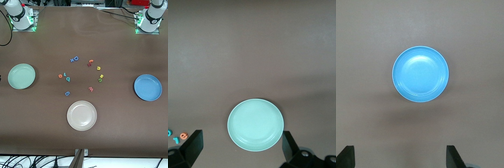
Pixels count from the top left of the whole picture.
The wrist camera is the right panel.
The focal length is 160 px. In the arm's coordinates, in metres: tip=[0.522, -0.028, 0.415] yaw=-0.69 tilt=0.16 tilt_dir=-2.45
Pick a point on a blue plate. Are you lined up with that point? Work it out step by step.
Blue plate: at (420, 74)
Going straight down, the gripper lands at: (411, 79)
Offset right in the picture: about 0.035 m
Offset up in the picture: about 0.017 m
Picture right, in the arm's axes = (cos(yaw), sin(yaw)) = (cos(-0.69), sin(-0.69)) = (0.771, -0.637)
Picture up, in the arm's axes = (-sin(yaw), cos(yaw)) = (0.637, 0.771)
Move = offset right * picture right + offset up * picture up = 0.035 * (0.771, -0.637) + 0.017 * (0.637, 0.771) = (0.038, -0.009) m
Target = tip + move = (0.522, -0.028) + (0.038, -0.009) = (0.560, -0.037) m
Distance to move = sqrt(0.038^2 + (-0.009)^2) = 0.039 m
Lined up (within 0.02 m)? 0.039 >= 0.02, so no
